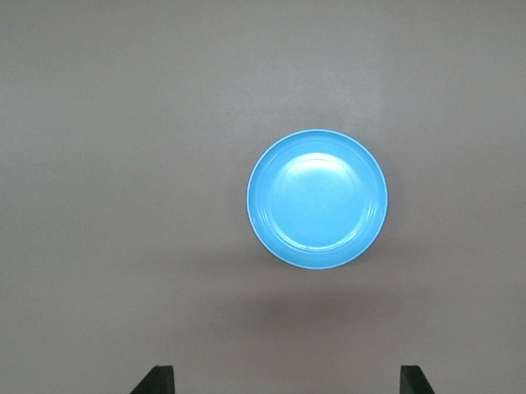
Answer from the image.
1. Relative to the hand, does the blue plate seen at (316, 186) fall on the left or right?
Right.
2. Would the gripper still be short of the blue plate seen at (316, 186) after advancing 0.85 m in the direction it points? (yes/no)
No.
